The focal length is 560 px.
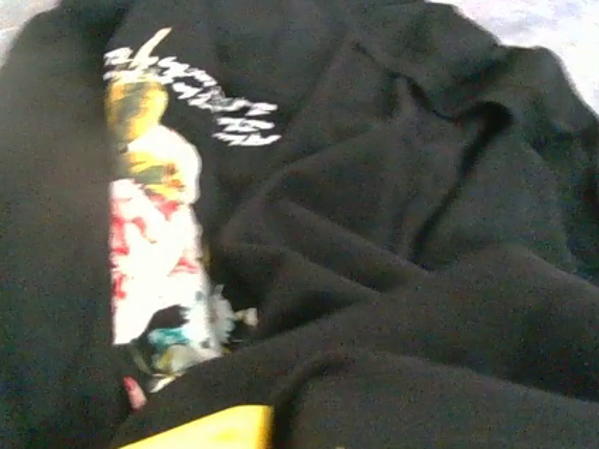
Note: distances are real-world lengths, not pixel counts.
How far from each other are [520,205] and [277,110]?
6.53 inches

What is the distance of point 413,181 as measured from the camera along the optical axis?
0.315 meters

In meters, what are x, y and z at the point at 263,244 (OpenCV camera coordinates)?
(-0.016, 0.009, 0.240)

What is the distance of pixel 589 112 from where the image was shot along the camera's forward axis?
39.5 centimetres

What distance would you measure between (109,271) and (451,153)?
0.209 meters

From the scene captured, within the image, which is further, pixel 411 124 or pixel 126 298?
pixel 411 124

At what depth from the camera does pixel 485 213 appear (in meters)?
0.337

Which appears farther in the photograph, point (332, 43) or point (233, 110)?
point (332, 43)

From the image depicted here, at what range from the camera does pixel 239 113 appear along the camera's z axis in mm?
280

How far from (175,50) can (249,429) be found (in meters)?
0.214

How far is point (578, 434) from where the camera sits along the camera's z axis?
0.215ft

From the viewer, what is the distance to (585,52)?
46.2cm

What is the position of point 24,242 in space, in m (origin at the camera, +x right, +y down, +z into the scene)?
(-0.117, 0.007, 0.232)

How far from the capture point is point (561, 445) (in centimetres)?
6.4

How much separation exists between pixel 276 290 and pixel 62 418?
99 millimetres

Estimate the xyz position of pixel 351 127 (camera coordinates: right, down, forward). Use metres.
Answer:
(0.027, -0.051, 0.292)

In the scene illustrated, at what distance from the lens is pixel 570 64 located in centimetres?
44.9

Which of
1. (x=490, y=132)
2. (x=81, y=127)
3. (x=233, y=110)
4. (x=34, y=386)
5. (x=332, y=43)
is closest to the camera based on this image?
(x=34, y=386)

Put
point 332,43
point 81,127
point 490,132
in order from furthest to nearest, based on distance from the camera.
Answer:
point 490,132 → point 332,43 → point 81,127

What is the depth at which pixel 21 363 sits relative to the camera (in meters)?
0.222

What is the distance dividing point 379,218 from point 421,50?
13.0 centimetres

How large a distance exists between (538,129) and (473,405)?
1.076ft

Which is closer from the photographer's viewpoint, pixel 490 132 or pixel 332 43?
pixel 332 43
